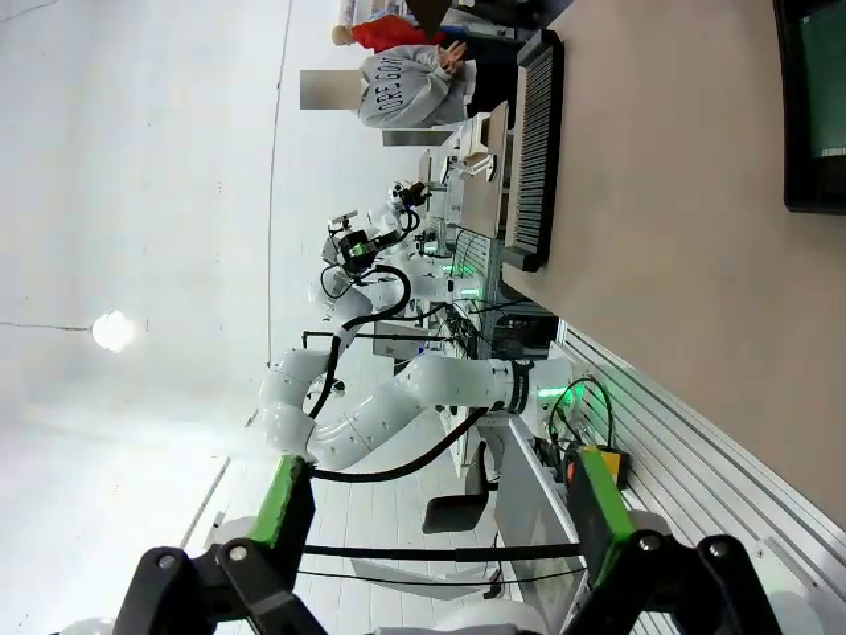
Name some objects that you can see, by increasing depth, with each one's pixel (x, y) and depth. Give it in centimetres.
1. black slotted rack: [542, 58], 83.3 cm
2. black office chair: [455, 512], 268.1 cm

